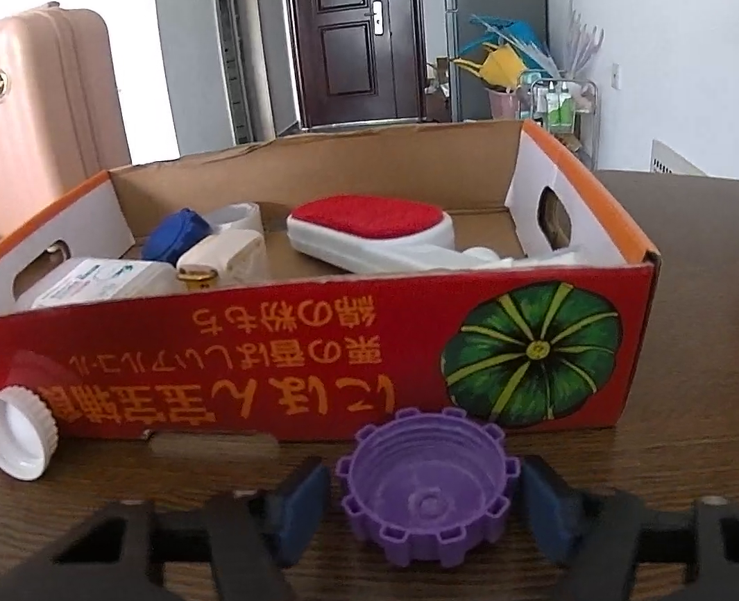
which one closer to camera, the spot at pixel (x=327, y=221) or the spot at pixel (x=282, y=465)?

the spot at pixel (x=282, y=465)

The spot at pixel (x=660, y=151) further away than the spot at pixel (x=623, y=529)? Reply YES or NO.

YES

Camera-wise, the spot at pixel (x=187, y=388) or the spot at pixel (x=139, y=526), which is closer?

the spot at pixel (x=139, y=526)

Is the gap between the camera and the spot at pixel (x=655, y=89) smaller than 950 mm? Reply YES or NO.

NO

